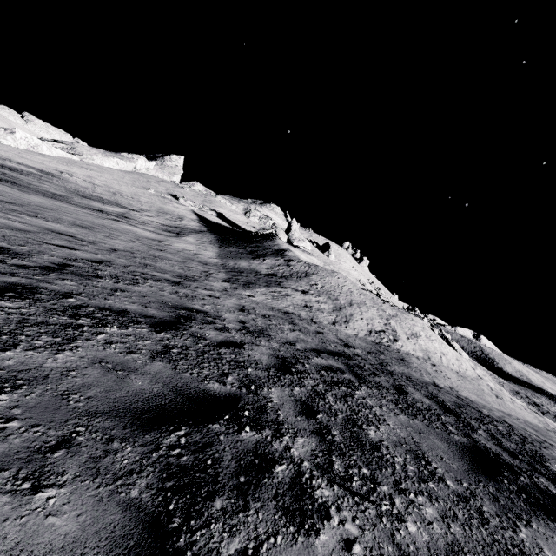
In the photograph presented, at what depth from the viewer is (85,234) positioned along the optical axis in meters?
10.1

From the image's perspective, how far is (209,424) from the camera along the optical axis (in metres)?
2.39

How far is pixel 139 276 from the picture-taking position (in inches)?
298

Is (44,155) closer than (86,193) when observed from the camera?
No

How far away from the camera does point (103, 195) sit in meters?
23.7

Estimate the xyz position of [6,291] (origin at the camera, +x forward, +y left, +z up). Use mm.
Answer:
(3539, 3456, -171)

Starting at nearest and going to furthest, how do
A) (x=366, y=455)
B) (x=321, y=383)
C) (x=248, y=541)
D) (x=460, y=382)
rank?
(x=248, y=541)
(x=366, y=455)
(x=321, y=383)
(x=460, y=382)

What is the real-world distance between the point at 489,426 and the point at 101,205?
77.8ft

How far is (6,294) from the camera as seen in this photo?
11.3 ft

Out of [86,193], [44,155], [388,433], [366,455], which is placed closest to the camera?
[366,455]

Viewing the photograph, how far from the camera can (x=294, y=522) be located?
172 cm

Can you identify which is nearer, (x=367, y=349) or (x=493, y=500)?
(x=493, y=500)

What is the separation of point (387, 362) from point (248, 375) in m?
7.42

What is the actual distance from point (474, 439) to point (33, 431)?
609 cm

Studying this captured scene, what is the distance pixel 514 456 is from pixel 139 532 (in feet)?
19.7

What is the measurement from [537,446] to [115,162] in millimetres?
45017

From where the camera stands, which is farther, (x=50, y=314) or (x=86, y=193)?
(x=86, y=193)

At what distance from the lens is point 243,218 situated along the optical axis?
46406 millimetres

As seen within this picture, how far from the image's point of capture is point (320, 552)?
1585mm

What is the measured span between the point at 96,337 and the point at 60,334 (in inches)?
13.9

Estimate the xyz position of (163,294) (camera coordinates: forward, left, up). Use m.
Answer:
(6.82, 2.80, -0.42)

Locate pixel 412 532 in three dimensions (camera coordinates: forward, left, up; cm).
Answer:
(201, -97, -184)

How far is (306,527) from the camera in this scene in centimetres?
171
